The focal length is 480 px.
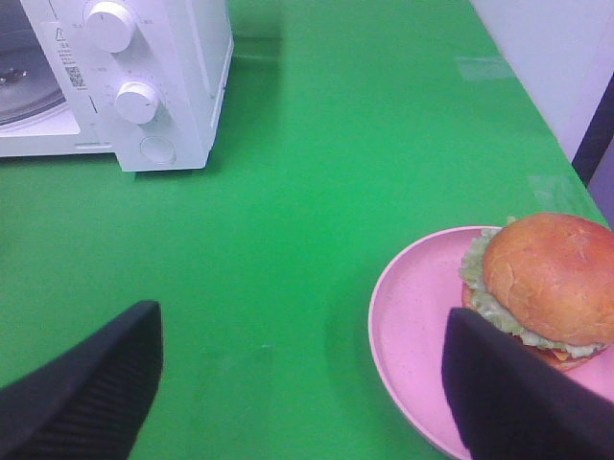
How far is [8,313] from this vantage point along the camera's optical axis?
41.8 centimetres

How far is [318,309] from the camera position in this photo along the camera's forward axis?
405 millimetres

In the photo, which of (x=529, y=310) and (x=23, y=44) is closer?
(x=529, y=310)

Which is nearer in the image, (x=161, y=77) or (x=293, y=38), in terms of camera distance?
(x=161, y=77)

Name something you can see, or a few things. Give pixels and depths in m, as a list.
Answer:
- burger (547, 288): 0.286 m

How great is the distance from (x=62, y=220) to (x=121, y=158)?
8.5 centimetres

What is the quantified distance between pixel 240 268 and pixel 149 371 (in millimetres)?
333

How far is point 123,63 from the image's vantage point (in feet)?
1.401

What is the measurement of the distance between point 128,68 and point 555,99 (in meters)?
0.468

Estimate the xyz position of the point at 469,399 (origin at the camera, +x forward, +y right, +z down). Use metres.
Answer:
(0.104, 0.035, 0.040)

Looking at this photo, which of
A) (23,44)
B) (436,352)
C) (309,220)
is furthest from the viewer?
(23,44)

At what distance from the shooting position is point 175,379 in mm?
370

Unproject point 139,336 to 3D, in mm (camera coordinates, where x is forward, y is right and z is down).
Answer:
(101, -35, 26)

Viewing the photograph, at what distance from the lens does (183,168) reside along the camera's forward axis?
1.690ft

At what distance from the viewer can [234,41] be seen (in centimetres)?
73.2

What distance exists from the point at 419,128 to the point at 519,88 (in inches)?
6.15

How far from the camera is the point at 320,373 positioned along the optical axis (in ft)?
1.202

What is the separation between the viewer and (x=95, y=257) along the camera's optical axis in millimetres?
455
